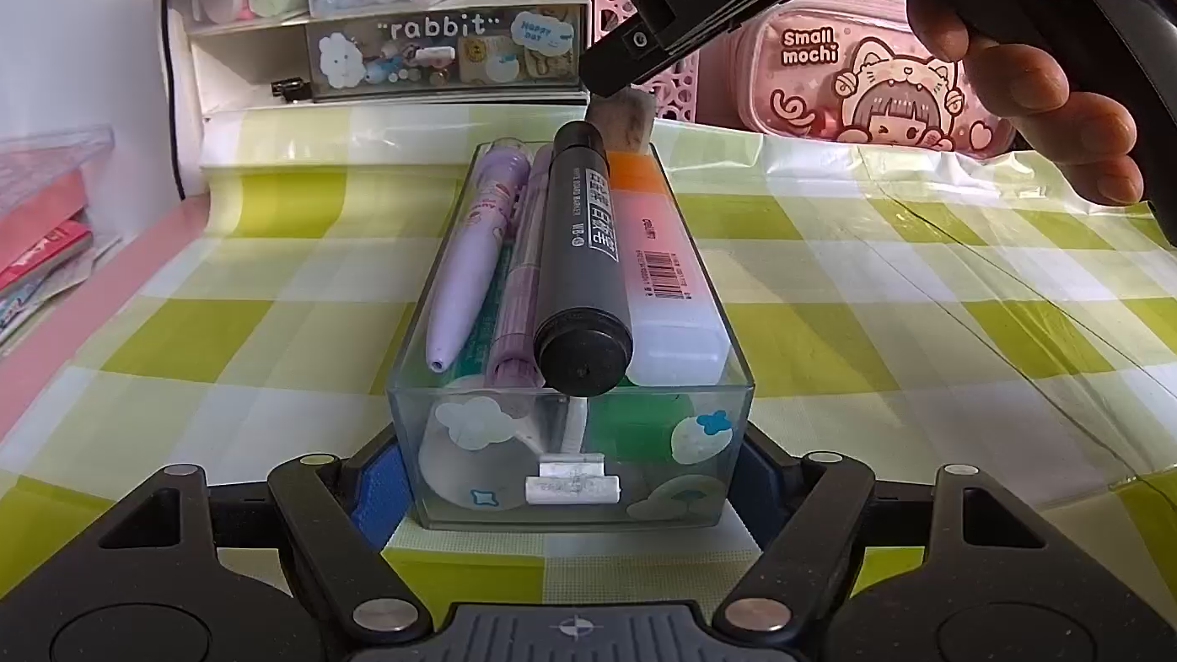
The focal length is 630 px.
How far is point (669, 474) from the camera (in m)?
0.122
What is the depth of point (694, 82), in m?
0.390
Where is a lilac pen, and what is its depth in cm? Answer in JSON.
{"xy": [470, 255], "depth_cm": 15.3}
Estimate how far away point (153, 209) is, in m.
0.454
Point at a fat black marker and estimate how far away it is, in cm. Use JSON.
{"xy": [582, 255], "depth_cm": 12.3}
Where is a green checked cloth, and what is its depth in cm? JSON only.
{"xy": [156, 339], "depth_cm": 20.2}
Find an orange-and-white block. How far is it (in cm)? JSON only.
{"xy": [658, 263], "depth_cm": 14.5}
